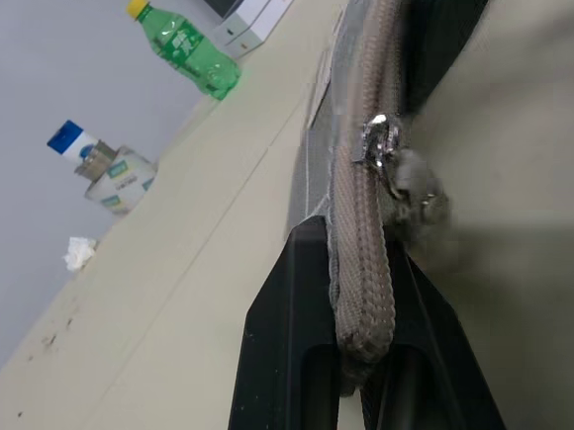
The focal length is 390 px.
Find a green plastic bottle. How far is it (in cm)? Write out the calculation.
Pixel: (177, 43)
Edge pixels: (167, 61), (195, 28)
Size in pixels = √((195 − 167)² + (61 − 28)²) = 43 px
Physical size ≈ 5.5 cm
Depth = focal length × physical size ÷ size in pixels = 390 × 5.5 ÷ 43 = 49.9 cm
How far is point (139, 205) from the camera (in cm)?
54.1
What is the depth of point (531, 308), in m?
0.103
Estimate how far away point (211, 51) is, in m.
0.506
